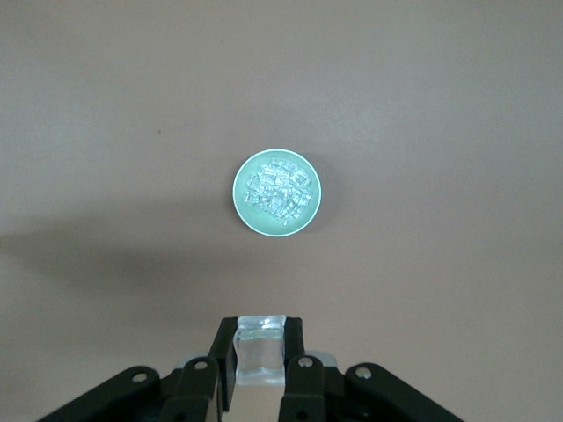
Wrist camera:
Along the camera's viewing axis, the point at (33, 300) is sixty-one centimetres out.
Relative to the camera, the point at (142, 188) sits at a depth of fifty-seven centimetres.
Measured in 3D, the distance from the point at (297, 83) to the point at (33, 300) is sixty centimetres.
